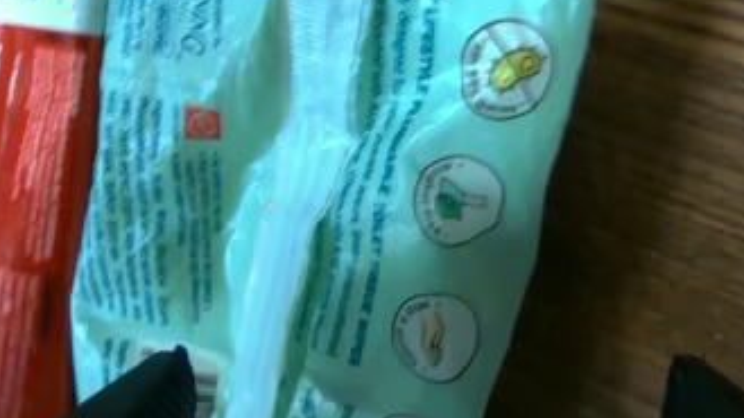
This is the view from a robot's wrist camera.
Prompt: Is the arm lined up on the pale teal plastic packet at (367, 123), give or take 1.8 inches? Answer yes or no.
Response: yes

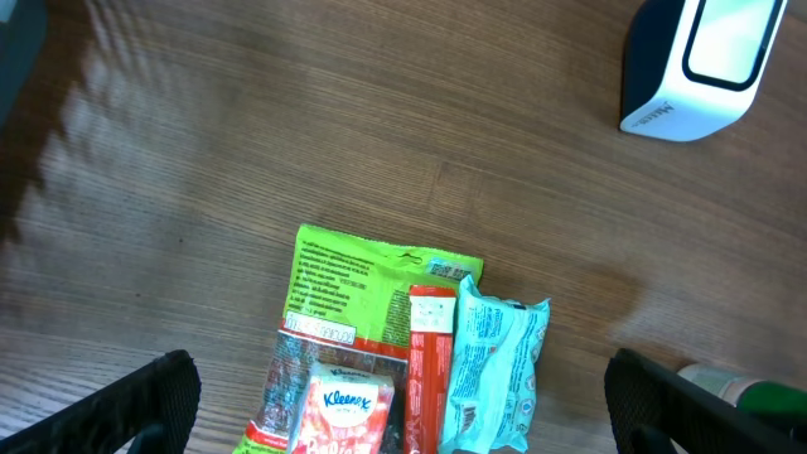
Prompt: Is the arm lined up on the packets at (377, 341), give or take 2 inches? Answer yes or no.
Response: no

